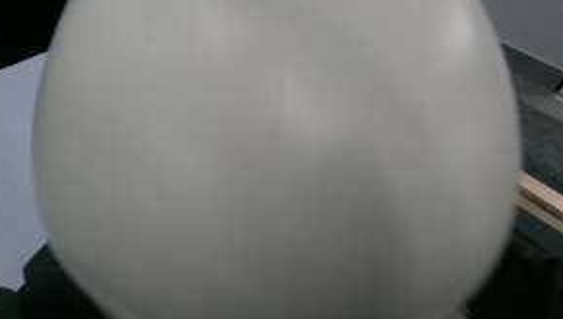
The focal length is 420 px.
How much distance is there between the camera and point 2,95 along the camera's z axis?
0.310m

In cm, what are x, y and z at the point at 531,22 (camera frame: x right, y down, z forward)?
(73.6, -40.4, 131.0)

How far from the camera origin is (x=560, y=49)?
4.331 ft

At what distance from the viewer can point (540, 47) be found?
1343mm

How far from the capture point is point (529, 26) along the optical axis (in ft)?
4.336

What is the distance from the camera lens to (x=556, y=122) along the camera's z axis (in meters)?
1.286

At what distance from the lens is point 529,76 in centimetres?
141.7

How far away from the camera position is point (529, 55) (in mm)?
1373

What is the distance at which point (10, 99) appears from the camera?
307 millimetres

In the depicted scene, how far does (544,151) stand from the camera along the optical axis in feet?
3.952
